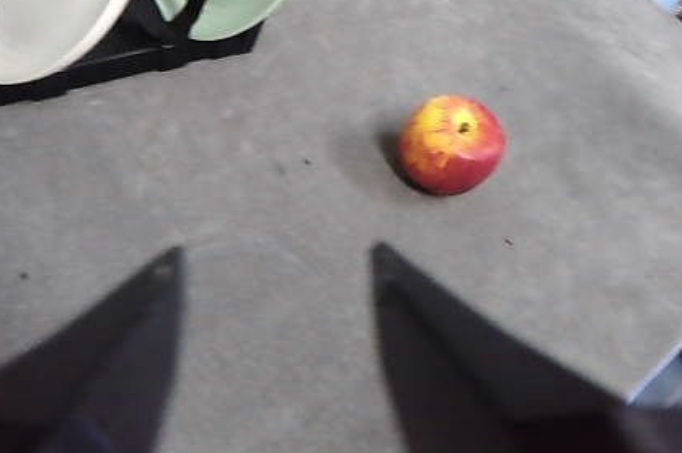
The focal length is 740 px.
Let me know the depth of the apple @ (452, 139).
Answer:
53.6 centimetres
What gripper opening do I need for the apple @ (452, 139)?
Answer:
7.8 centimetres
